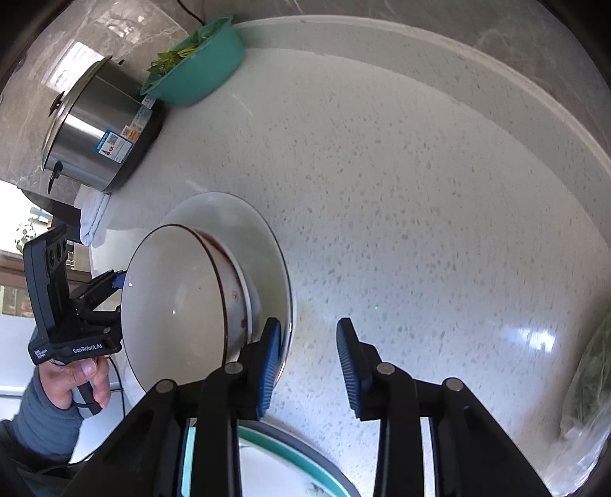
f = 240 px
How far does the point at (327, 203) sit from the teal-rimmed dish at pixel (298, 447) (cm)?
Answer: That's roughly 17.8 centimetres.
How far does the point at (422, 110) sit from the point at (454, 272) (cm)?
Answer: That's roughly 13.6 centimetres.
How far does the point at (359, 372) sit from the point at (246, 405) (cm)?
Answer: That's roughly 4.0 centimetres.
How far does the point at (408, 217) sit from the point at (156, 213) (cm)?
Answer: That's roughly 29.0 centimetres.
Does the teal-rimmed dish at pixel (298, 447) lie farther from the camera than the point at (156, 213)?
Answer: No
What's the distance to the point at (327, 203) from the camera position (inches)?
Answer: Roughly 6.5 inches from the viewpoint.
